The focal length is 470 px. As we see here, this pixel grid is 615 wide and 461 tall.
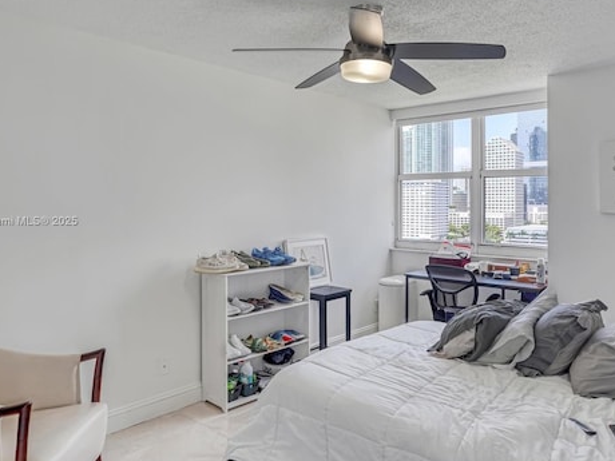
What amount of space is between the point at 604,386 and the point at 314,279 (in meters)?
2.76

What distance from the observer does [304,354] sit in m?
3.99

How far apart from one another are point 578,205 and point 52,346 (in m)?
3.89

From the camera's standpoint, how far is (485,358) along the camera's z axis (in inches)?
90.9

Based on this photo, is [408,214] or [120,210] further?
[408,214]

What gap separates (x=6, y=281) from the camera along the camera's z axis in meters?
2.69

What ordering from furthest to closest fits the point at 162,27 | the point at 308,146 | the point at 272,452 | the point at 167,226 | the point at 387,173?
the point at 387,173 → the point at 308,146 → the point at 167,226 → the point at 162,27 → the point at 272,452

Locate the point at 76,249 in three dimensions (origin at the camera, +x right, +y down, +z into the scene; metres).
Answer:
(-1.40, 0.11, 2.95)

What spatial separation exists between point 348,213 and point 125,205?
232 centimetres

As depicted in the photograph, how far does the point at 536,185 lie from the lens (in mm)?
4406

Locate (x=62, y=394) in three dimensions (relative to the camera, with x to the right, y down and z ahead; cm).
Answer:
(-119, 80, 238)

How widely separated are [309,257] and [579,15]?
2.78 m

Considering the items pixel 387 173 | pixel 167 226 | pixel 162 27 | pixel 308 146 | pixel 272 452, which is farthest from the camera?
pixel 387 173

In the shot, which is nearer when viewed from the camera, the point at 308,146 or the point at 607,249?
the point at 607,249

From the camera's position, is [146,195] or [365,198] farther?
[365,198]

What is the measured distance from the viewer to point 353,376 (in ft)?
7.18

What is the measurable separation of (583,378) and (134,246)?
2.70 metres

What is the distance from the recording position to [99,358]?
2471 mm

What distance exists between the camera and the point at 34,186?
9.12 ft

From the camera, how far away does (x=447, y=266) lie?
4117mm

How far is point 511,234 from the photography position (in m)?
4.60

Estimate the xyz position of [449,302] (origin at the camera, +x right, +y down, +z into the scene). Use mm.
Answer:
(1302, 657, 4218)

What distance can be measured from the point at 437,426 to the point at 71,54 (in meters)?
2.85
